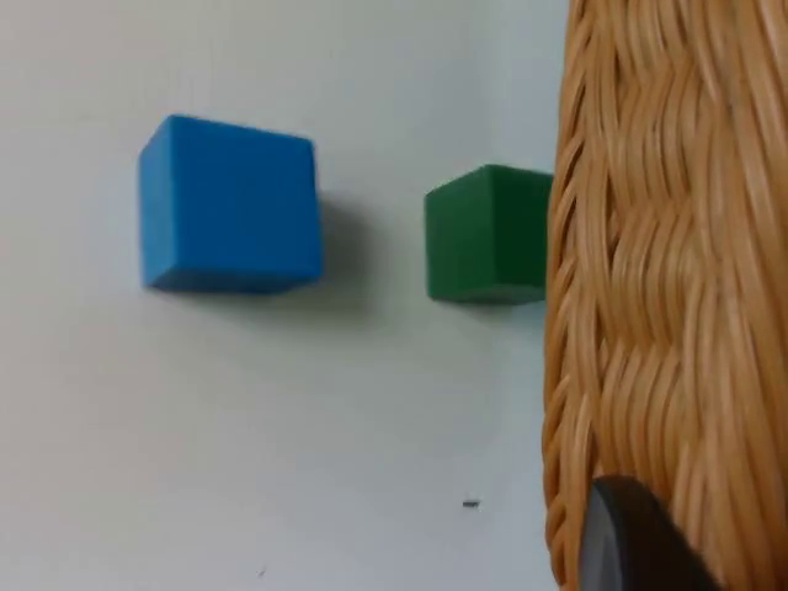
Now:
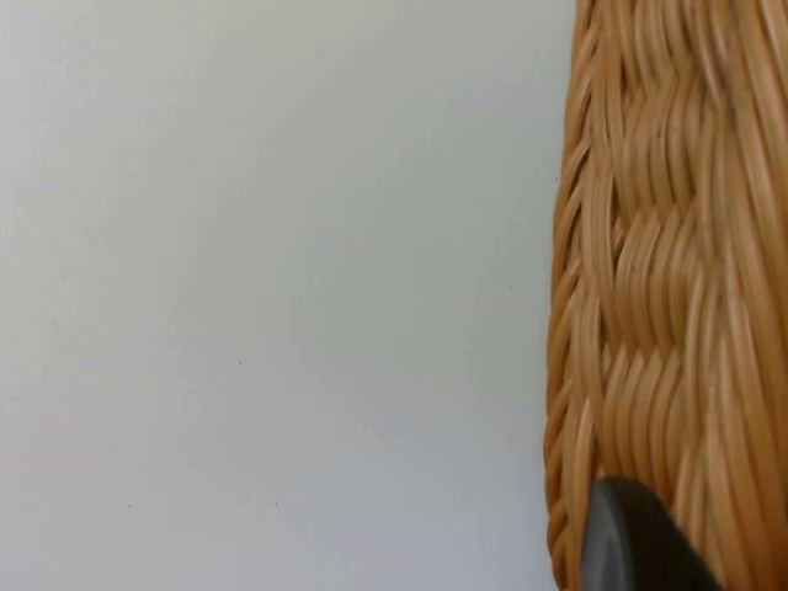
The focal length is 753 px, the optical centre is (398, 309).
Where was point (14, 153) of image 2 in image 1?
out of view
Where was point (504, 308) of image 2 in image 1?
out of view
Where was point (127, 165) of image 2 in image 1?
out of view
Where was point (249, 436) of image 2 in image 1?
out of view
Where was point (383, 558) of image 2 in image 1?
out of view
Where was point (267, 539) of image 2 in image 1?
out of view
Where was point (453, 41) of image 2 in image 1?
out of view
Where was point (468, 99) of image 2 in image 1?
out of view
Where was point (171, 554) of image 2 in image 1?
out of view
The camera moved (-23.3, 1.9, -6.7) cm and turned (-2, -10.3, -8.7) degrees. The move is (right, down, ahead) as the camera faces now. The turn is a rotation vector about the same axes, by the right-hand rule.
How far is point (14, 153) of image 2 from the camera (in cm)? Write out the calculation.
Same point in image 1: out of view, so can't triangulate
Depth by eye ≈ 24.5 cm
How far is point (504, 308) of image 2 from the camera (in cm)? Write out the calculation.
Same point in image 1: out of view, so can't triangulate
Depth by eye ≈ 30.4 cm
